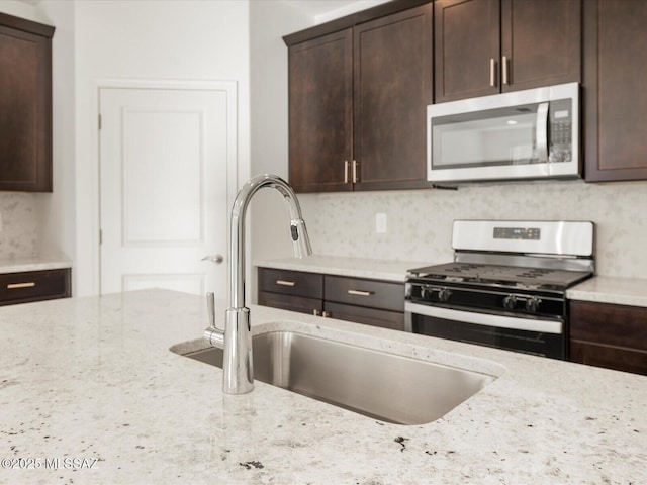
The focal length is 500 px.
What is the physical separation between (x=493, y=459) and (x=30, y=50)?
3704 millimetres

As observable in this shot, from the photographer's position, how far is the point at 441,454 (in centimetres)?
64

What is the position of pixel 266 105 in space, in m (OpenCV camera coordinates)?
(-0.39, -0.93, 3.39)

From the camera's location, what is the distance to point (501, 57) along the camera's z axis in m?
2.48

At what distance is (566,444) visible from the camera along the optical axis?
0.66 metres

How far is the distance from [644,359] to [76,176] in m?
3.20

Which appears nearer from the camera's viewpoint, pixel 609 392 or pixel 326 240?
pixel 609 392

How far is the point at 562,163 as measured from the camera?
2246 millimetres

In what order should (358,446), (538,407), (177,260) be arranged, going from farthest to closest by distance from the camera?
(177,260) > (538,407) > (358,446)

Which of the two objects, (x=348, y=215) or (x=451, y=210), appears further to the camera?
(x=348, y=215)

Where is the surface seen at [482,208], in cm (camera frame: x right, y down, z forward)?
(93, -20, 290)

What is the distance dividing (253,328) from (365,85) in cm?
212

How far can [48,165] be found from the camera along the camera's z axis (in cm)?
338

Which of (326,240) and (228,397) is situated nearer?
(228,397)

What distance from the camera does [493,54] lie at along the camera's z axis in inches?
98.4

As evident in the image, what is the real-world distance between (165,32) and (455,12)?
6.07 ft

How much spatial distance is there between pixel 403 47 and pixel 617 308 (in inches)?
70.7

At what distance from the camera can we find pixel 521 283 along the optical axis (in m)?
2.13

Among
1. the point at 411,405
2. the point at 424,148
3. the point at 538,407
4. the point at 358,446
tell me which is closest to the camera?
the point at 358,446

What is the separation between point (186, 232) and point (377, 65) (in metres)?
1.62

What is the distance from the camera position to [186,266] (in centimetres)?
332

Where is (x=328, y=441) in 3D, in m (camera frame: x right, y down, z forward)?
(0.01, 0.27, 0.68)

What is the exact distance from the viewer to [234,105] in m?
3.32
